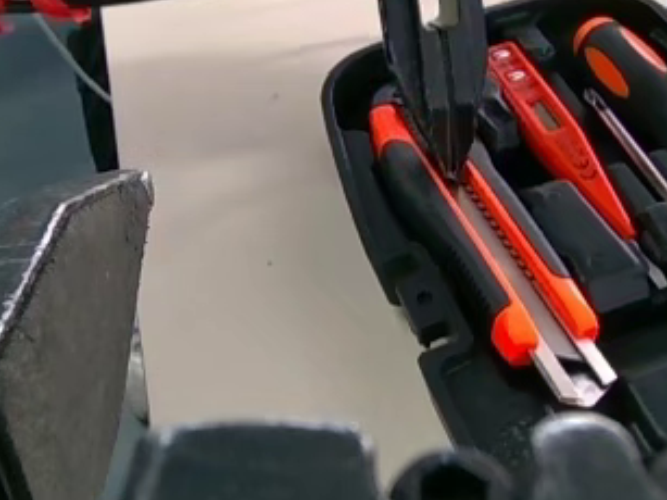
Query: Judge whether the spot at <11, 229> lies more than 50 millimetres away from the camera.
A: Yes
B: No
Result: A
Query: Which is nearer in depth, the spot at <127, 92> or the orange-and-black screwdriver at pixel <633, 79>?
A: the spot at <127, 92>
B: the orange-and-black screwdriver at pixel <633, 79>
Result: B
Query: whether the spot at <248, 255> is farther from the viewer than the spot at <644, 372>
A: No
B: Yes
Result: B
